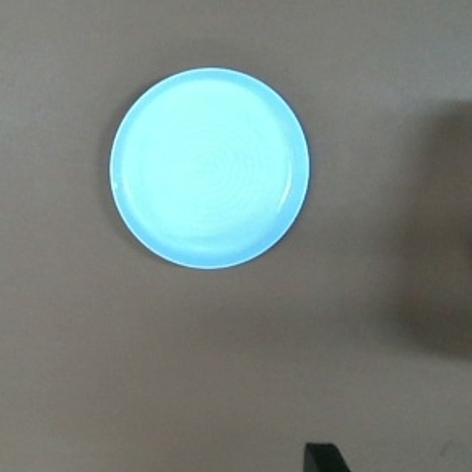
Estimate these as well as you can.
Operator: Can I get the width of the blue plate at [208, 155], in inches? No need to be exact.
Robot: 7 inches
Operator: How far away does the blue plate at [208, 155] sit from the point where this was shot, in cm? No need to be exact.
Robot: 59 centimeters
